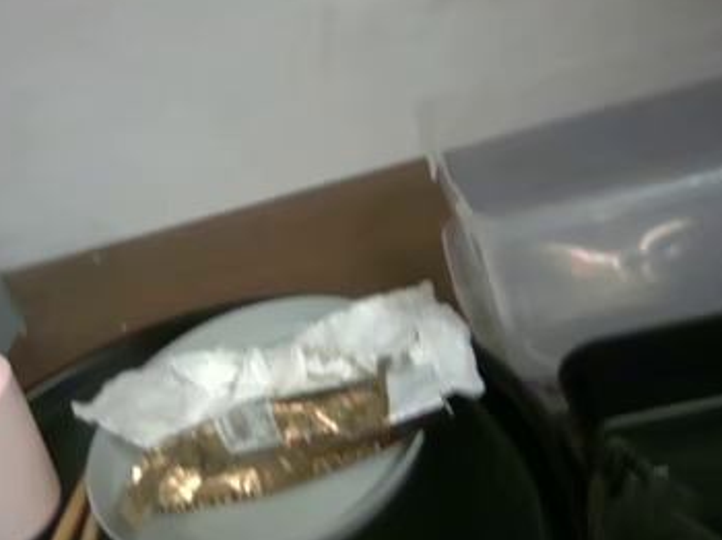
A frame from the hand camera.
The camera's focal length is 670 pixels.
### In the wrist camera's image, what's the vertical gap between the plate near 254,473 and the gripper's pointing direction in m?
Down 0.17 m

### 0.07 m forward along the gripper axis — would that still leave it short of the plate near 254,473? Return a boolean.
True

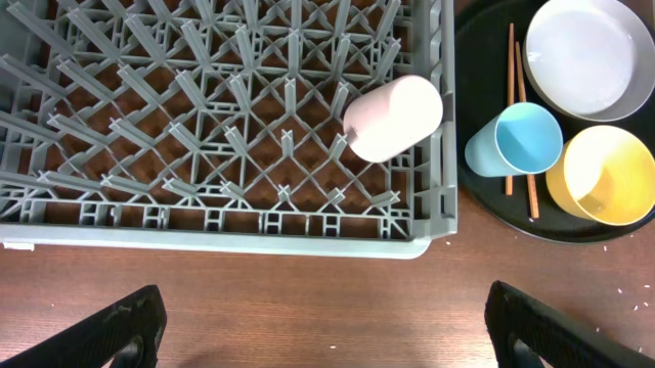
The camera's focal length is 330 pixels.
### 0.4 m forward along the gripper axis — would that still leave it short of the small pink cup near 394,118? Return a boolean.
False

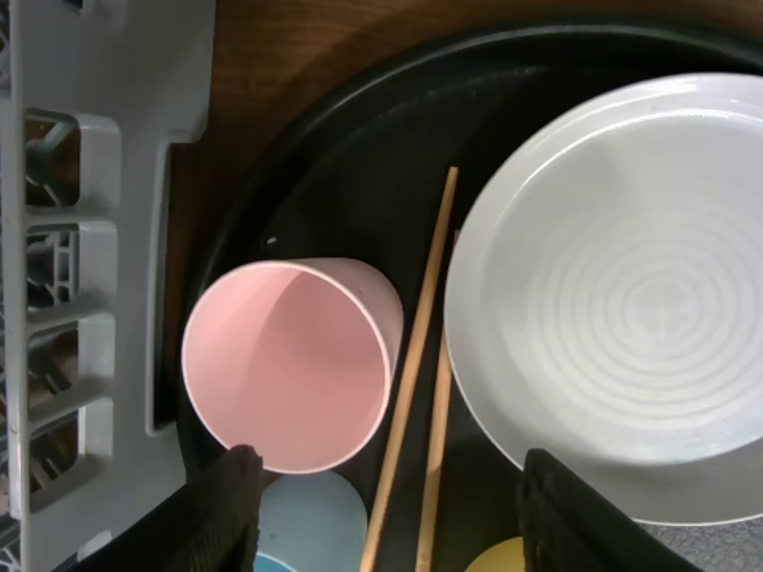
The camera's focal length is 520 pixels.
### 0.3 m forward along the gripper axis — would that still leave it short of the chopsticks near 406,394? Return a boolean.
False

